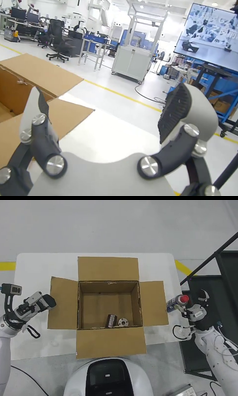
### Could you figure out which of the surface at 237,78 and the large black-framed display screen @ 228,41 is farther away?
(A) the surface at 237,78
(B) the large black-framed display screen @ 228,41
A

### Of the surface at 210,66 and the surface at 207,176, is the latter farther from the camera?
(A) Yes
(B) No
B

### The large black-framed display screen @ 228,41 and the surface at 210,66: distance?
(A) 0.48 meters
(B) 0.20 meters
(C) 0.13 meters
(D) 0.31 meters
A

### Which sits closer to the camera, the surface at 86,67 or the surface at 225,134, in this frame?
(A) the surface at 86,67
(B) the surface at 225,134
B

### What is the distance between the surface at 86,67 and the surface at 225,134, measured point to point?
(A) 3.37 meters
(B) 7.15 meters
A

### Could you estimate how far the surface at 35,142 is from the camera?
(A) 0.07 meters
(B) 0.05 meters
A

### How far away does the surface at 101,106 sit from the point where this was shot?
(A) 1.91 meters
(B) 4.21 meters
A

